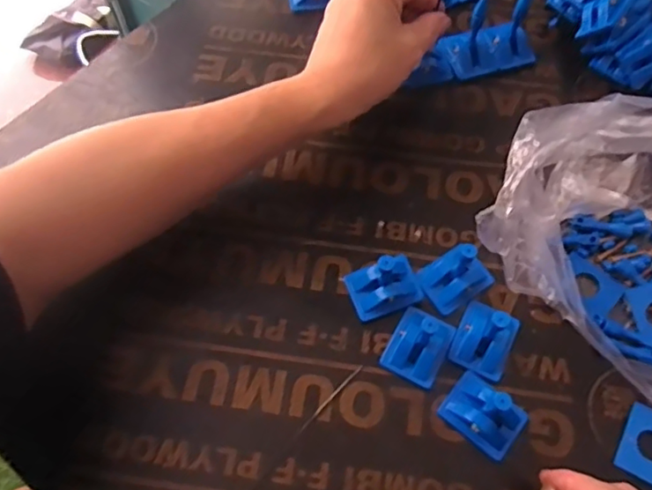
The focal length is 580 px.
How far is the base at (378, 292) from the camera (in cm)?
36.0
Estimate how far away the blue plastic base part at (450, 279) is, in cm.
36.5
